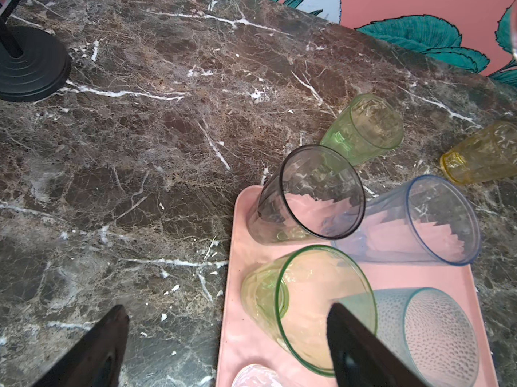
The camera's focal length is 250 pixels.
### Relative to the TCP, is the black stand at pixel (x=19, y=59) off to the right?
Nope

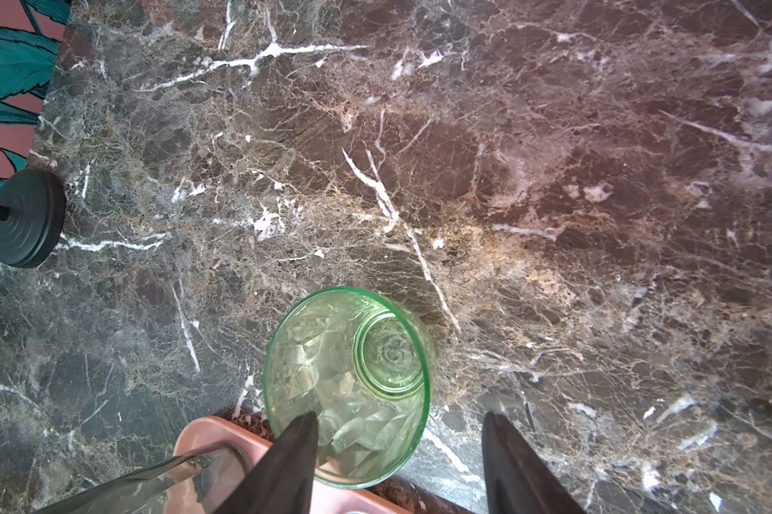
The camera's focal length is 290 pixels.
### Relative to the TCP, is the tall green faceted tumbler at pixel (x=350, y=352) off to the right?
Nope

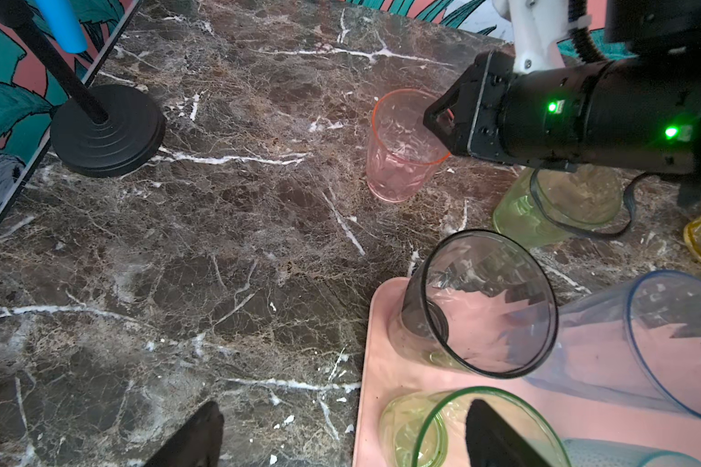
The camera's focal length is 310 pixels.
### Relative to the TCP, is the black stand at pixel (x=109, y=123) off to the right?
Nope

